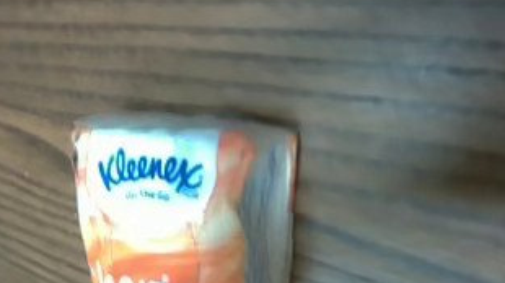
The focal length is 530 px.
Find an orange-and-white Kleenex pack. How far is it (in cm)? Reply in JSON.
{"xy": [183, 178], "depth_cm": 11.7}
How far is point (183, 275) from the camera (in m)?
0.12
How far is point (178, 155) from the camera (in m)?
0.12
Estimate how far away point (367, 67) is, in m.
0.12
